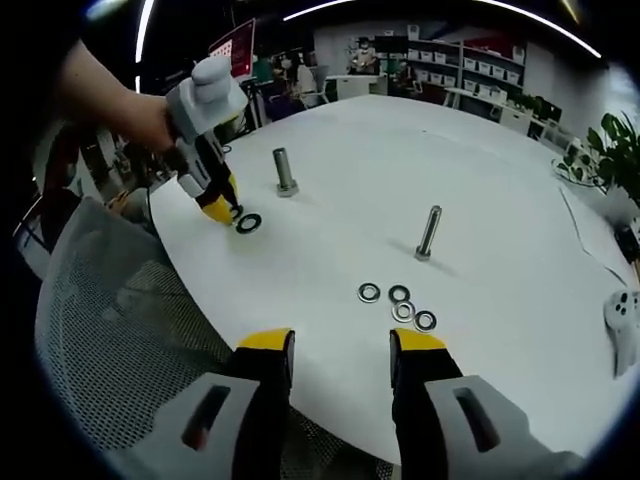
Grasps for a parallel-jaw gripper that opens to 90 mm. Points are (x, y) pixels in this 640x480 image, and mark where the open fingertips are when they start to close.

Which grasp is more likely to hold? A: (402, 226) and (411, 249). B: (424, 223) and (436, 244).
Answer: B

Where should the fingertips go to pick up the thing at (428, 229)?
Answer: [[405, 225], [452, 241]]

